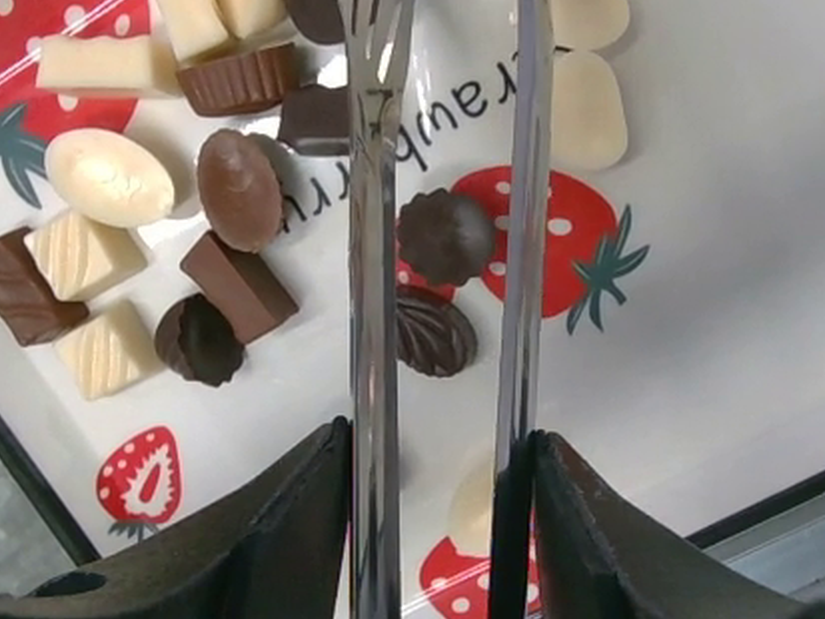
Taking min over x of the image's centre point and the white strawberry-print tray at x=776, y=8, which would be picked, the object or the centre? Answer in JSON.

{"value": "the centre"}

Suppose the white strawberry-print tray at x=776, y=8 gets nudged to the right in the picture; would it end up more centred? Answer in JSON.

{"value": "no"}

